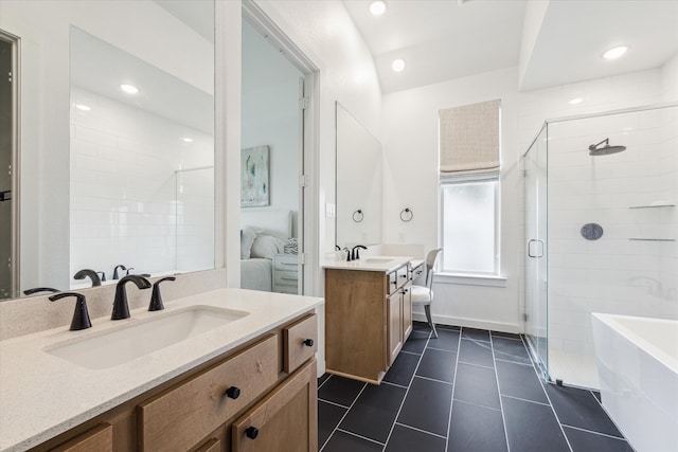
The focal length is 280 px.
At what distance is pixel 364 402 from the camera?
73.8 inches

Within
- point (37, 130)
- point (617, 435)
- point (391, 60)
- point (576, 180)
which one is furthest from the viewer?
point (391, 60)

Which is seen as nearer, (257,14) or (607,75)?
(257,14)

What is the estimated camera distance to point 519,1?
2602 mm

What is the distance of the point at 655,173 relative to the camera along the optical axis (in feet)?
8.16

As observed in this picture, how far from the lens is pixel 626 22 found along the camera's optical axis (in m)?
2.07

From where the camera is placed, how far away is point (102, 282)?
3.15 ft

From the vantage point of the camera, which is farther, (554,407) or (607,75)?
(607,75)

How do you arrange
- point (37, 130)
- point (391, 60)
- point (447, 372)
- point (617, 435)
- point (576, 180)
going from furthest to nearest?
point (391, 60) → point (576, 180) → point (447, 372) → point (617, 435) → point (37, 130)

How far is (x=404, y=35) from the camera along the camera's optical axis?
9.99 ft

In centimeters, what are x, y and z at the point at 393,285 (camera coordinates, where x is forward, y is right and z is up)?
(226, 43, -47)

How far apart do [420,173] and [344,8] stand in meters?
1.89

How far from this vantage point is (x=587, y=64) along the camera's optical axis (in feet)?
8.49

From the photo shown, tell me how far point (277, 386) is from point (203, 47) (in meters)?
1.46

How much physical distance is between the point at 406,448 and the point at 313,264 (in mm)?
1237

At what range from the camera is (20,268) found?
2.58ft

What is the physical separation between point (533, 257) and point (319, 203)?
7.21 ft

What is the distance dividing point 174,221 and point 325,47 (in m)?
1.89

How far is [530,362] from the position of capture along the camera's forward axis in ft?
8.01

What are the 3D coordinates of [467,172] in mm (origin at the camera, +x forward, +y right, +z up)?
(3312, 1497, 628)

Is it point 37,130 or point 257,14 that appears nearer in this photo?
point 37,130

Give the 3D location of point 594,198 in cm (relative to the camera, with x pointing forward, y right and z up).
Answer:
(267, 240, 26)

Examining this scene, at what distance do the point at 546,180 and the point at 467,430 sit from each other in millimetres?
2042
